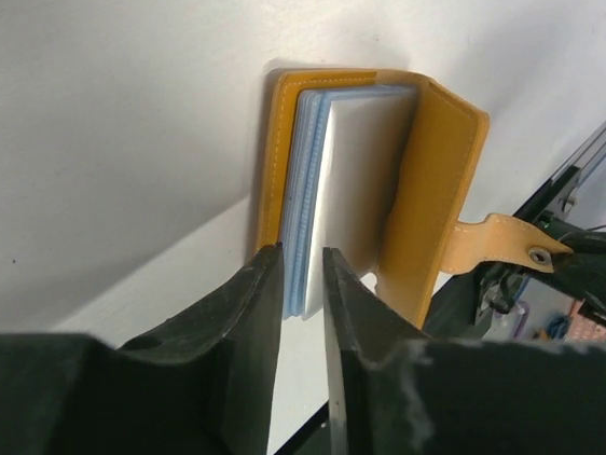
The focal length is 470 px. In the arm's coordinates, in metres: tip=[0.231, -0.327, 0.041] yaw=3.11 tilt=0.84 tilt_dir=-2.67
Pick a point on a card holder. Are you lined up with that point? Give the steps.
Card holder: at (431, 244)
Where the gripper would land if lowered vertically: (237, 211)
Error right in the image ≈ 0.052 m
Error up in the image ≈ -0.014 m
Image right, in the arm's axes = (cos(yaw), sin(yaw)) = (cos(3.11), sin(3.11)) = (-1.000, 0.032)
Image up, in the arm's axes = (-sin(yaw), cos(yaw)) = (-0.032, -1.000)
Move = error right × image right + error up × image up = 0.052 × (-1.000, 0.032) + (-0.014) × (-0.032, -1.000) = (-0.052, 0.016) m
Goal = tip + move = (0.231, -0.327) + (-0.052, 0.016) = (0.179, -0.311) m
Distance to move = √((-0.052)² + 0.016²) = 0.054 m
Lined up (within 0.02 m)? 0.054 ≥ 0.02, so no
